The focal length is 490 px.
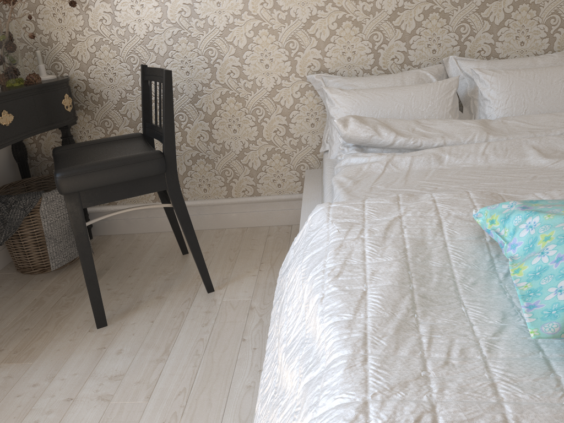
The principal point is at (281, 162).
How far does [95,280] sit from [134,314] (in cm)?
21

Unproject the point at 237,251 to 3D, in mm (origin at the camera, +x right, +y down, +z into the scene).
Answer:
(-202, 403, 2188)

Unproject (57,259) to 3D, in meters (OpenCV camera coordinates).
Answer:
(-0.98, 0.42, 2.11)

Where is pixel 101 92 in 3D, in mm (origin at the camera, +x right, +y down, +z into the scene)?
(-860, -331, 2309)

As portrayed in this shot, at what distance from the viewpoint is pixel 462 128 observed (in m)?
1.71

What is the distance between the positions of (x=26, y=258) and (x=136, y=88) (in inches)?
35.3

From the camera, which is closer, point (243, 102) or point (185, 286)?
point (185, 286)

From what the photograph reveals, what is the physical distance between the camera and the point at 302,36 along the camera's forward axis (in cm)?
216

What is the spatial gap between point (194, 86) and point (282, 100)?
1.38 ft

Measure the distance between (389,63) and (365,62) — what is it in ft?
0.34

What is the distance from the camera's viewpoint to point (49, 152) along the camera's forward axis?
242 cm

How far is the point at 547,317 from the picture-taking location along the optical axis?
2.14 feet

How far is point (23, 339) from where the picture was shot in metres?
1.70

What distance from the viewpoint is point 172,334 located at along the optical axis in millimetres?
1641

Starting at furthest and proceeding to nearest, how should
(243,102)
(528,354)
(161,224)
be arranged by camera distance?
1. (161,224)
2. (243,102)
3. (528,354)

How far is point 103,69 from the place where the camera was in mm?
2276

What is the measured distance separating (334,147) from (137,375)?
1055 mm

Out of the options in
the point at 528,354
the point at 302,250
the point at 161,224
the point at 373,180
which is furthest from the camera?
the point at 161,224

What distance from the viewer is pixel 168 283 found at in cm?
197

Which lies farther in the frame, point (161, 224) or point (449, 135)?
point (161, 224)

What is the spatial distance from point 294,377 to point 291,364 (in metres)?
0.05

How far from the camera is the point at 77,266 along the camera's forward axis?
220 cm
